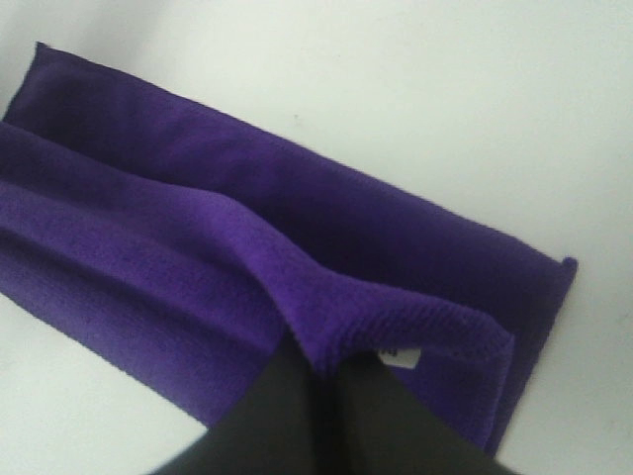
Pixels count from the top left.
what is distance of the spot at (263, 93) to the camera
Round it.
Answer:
roughly 0.26 m
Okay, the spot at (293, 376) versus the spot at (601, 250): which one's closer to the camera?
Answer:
the spot at (293, 376)
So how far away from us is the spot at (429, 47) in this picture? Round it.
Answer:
roughly 0.24 m
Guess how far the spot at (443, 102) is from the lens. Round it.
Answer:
roughly 0.23 m
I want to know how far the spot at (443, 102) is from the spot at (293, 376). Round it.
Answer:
roughly 0.18 m
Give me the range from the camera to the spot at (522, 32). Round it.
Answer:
roughly 0.22 m
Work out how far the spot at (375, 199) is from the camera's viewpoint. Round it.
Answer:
roughly 0.23 m
